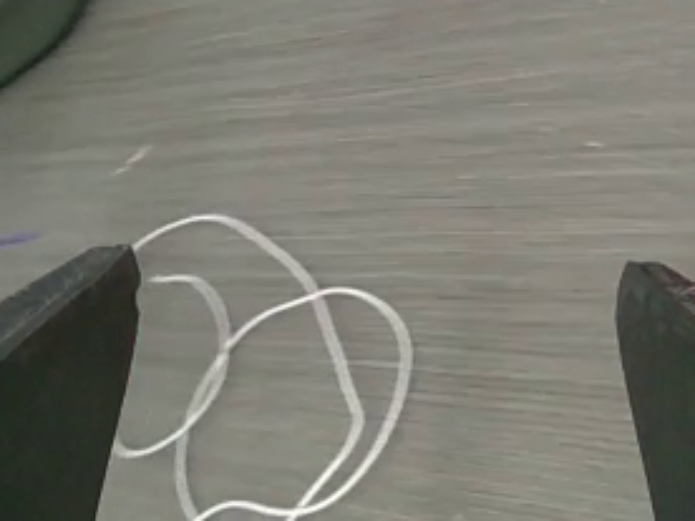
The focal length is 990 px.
distance camera to the spot at (99, 333) = 5.3 inches
depth order the spot at (650, 99) vs the spot at (28, 489) - farther = the spot at (650, 99)
depth to the spot at (313, 330) = 15.9 inches
the spot at (532, 346) or the spot at (44, 21) in front = the spot at (532, 346)
the spot at (313, 187) distance from lens = 17.0 inches
